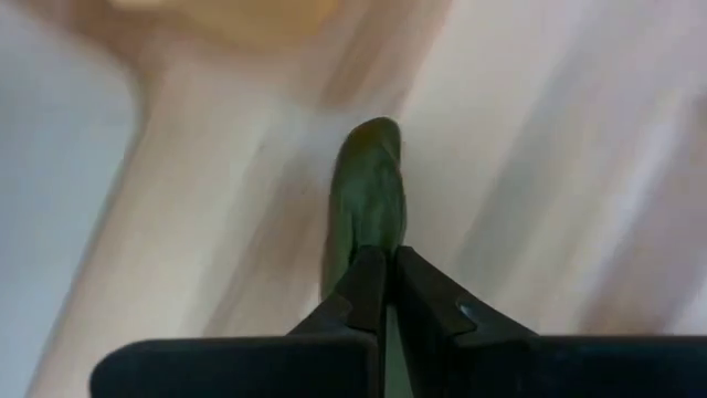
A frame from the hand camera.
What is the depth value of the spot at pixel column 229, row 224? Reply in plain English. -> It's roughly 14.1 cm from the lens.
Find the depth of the spot at pixel column 77, row 66. Reply in plain English. -> I'd estimate 13.6 cm.
Say whether the spot at pixel column 582, row 240 is located less than 22 cm from the camera that shot this. Write 1 for yes and 0 for no. -> 1
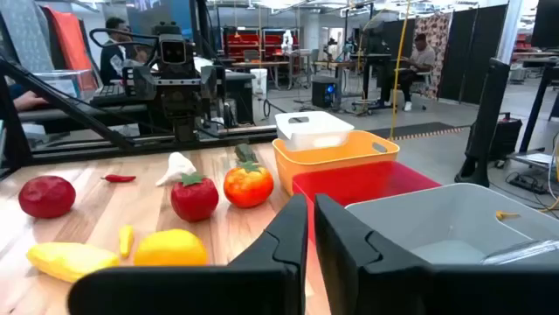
What is the depth value of the spot at pixel column 280, row 19? Reply in plain English. -> It's roughly 494.3 cm from the lens.
Find the depth of the spot at pixel column 492, row 82. Reply in plain English. -> I'd estimate 213.1 cm.
Say whether the spot at pixel column 381, row 71 is located less than 700 cm from the camera that shot this. Write 1 for yes and 0 for no. -> 1
